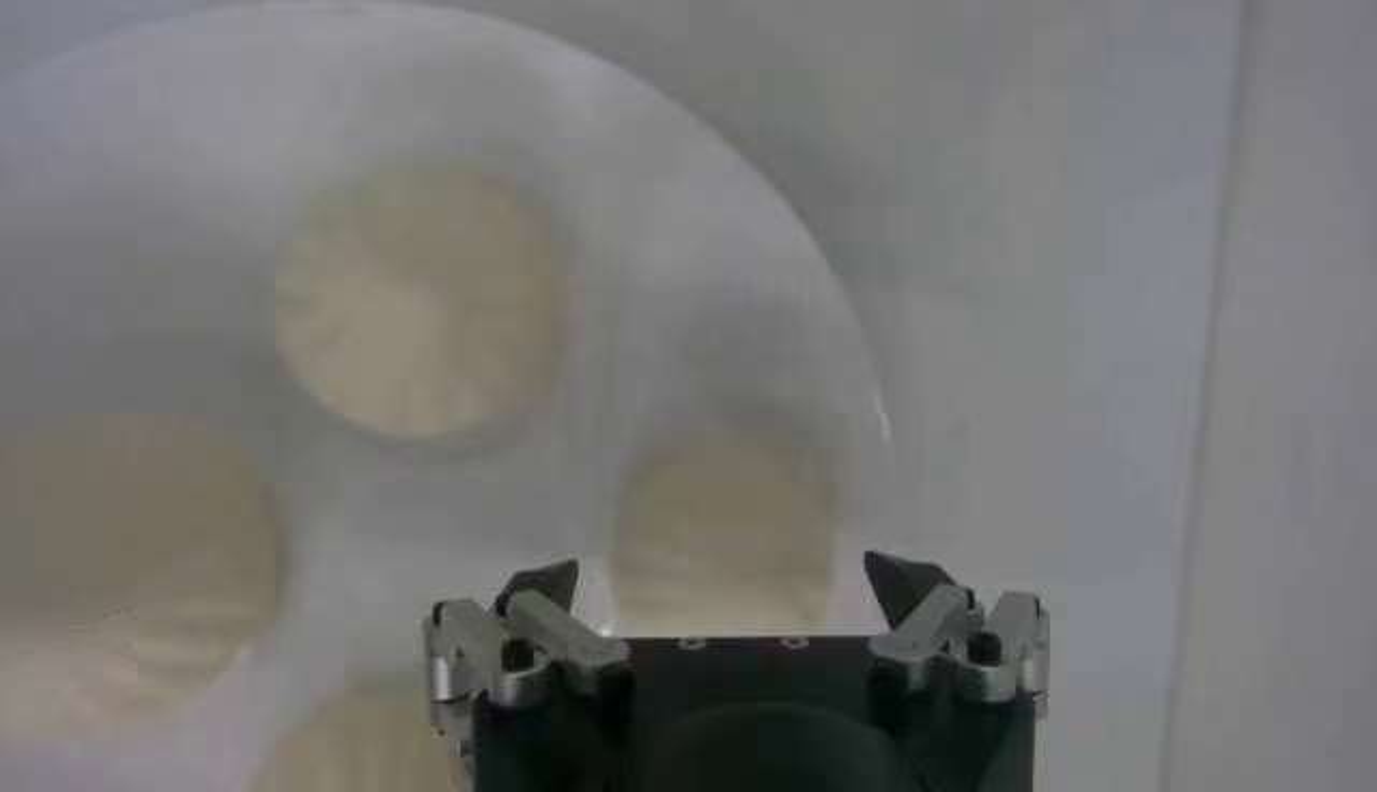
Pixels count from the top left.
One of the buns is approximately 8 cm in width.
